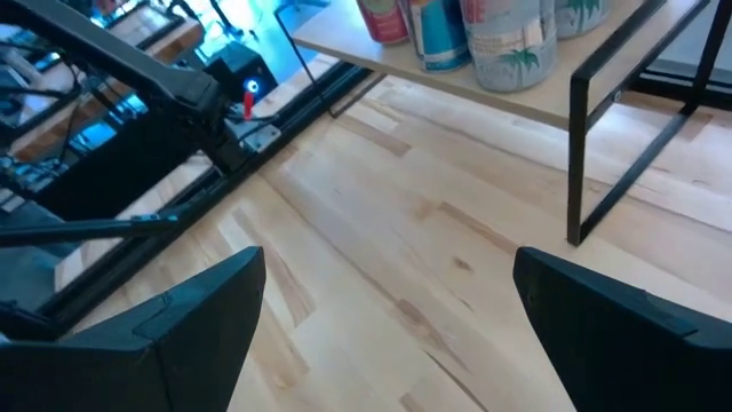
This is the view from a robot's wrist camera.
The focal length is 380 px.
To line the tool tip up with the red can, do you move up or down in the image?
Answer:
Up.
